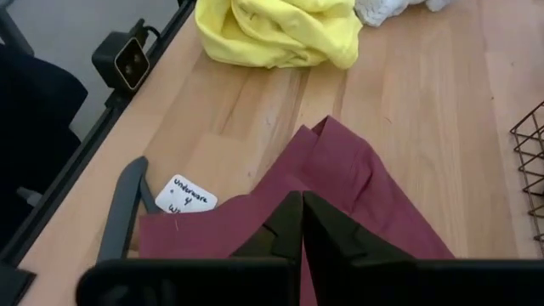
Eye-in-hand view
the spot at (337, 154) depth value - 27.5 centimetres
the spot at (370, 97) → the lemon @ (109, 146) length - no lemon in this image
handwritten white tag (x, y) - (188, 195)
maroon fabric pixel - (341, 184)
